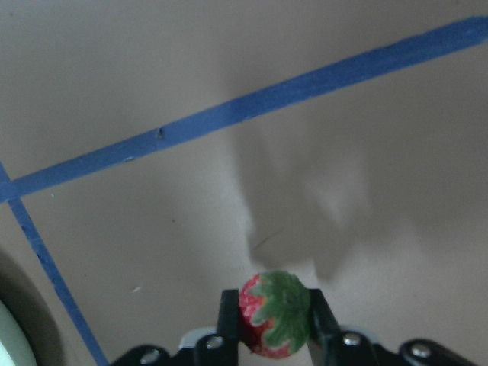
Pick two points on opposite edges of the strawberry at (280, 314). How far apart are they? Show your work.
Real size ≈ 2.5 cm
Edges: (241, 314), (308, 314)
Apparent size = 308 - 241 = 67 px
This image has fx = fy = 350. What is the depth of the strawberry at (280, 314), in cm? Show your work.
Depth = focal length * real size / apparent size = 350 * 2.5 / 67 = 13.1 cm
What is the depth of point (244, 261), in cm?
17.2
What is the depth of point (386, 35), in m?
0.127
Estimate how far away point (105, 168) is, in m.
0.173
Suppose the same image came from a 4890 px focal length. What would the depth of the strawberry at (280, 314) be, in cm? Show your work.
Depth = focal length * real size / apparent size = 4890 * 2.5 / 67 = 182.5 cm
